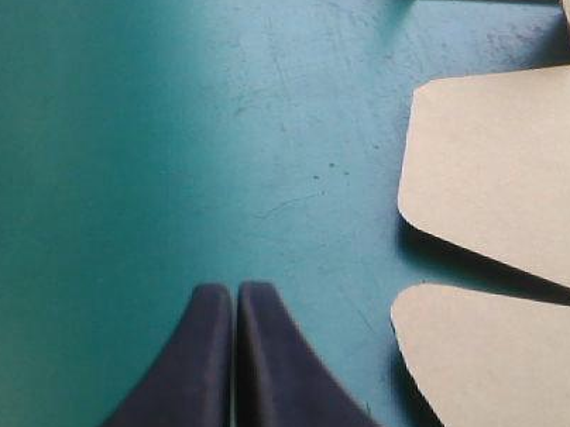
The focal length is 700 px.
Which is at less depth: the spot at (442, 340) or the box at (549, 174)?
spot at (442, 340)
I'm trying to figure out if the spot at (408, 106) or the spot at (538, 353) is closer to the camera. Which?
spot at (538, 353)
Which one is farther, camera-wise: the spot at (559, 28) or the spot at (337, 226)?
spot at (559, 28)
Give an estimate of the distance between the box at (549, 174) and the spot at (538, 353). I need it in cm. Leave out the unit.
11.3
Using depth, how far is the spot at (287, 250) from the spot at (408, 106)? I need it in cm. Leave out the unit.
13.4
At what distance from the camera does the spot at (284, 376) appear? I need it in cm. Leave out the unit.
8.8
